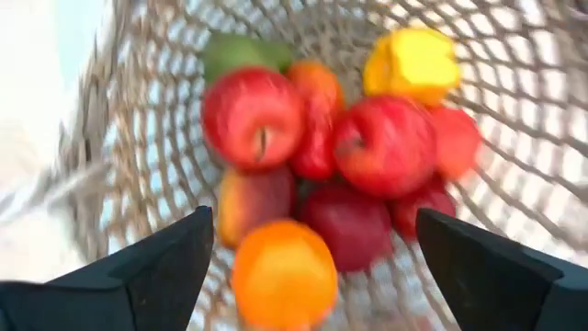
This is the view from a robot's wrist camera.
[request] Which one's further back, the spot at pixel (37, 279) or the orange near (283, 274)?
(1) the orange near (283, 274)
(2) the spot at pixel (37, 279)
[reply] 2
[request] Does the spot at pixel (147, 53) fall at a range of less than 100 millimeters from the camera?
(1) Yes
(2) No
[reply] 2
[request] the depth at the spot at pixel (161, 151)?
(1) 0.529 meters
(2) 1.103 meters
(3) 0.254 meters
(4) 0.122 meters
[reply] 3
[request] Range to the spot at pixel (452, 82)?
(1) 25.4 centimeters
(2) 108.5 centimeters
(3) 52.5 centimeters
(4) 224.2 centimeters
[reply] 1
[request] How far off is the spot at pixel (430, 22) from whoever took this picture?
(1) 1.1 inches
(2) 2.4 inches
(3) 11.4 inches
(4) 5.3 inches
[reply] 3
